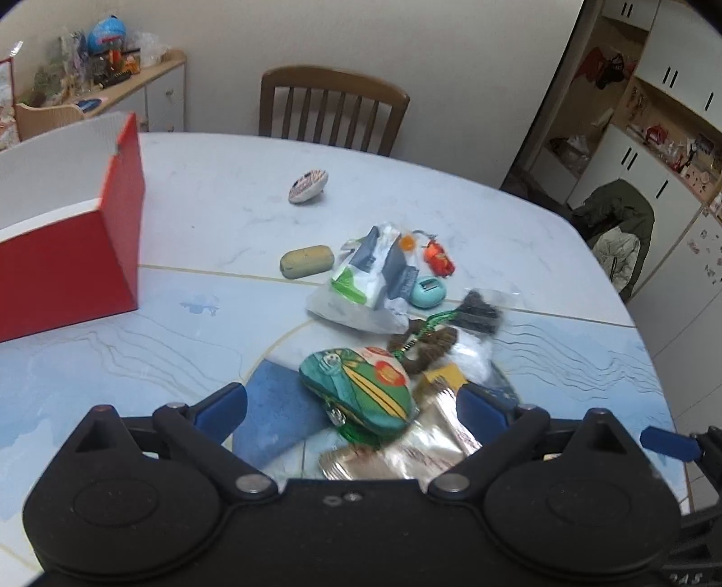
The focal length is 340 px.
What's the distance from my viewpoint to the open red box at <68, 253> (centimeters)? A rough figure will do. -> Close to 17 cm.
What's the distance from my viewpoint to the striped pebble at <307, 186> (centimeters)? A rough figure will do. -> Close to 37 cm.
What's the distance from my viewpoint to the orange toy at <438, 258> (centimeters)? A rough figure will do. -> Close to 36 cm.
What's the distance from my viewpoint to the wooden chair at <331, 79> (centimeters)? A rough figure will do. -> Close to 86 cm.
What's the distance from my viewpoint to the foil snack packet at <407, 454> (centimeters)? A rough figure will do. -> Close to 20 cm.
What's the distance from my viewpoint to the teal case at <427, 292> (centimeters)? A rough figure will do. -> Close to 32 cm.
